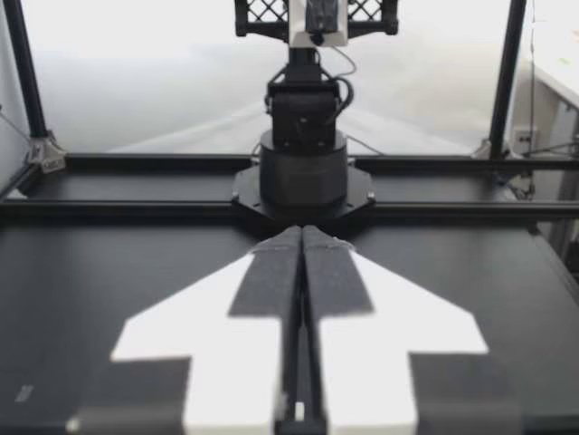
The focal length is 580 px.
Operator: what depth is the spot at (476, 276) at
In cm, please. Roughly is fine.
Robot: 66 cm.
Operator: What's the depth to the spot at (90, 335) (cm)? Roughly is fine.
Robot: 56 cm.
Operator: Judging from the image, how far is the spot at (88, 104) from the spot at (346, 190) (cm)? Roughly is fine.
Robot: 49 cm.
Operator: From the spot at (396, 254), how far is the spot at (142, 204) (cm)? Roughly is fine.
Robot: 34 cm.
